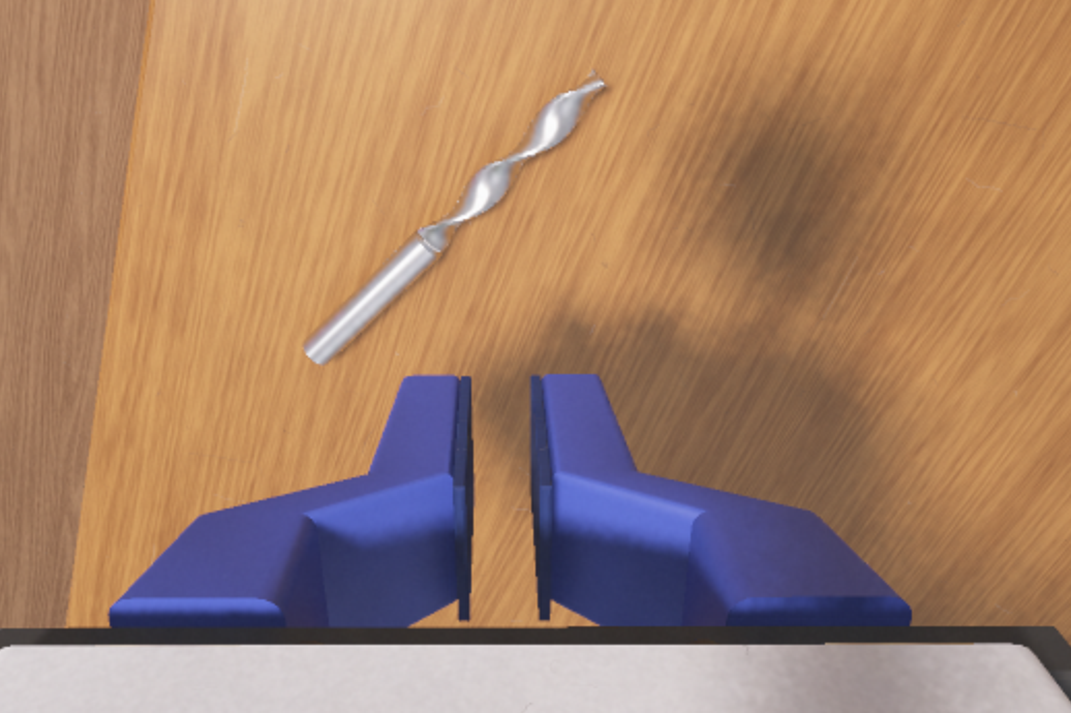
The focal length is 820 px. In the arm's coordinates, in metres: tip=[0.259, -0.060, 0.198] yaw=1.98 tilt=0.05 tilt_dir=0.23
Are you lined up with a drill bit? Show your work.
Drill bit: at (443, 230)
Going straight down, the gripper lands at: (501, 197)
Gap right in the image: about -0.016 m
Gap up in the image: about -0.006 m
Image right, in the arm's axes = (cos(yaw), sin(yaw)) = (cos(1.98), sin(1.98)) = (-0.398, 0.917)
Image up, in the arm's axes = (-sin(yaw), cos(yaw)) = (-0.917, -0.398)
Move = gap right * image right + gap up * image up = -0.016 * (-0.398, 0.917) + (-0.006) * (-0.917, -0.398) = (0.012, -0.012) m
Goal = tip + move = (0.259, -0.060) + (0.012, -0.012) = (0.271, -0.072) m
Length of the move = sqrt(0.012^2 + (-0.012)^2) = 0.017 m
Lined up (within 0.02 m)? 0.017 < 0.02, so yes
